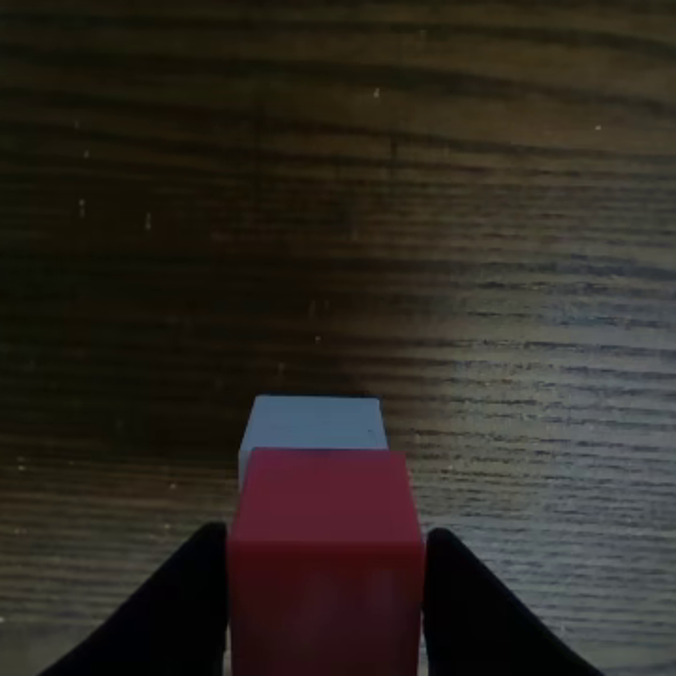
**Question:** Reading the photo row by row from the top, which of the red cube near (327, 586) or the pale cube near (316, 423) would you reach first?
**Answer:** the pale cube

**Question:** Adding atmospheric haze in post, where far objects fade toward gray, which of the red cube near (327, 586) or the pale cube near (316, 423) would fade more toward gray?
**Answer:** the pale cube

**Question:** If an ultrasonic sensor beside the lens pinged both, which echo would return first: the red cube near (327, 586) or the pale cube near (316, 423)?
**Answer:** the red cube

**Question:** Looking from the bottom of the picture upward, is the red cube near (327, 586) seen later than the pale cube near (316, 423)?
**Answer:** no

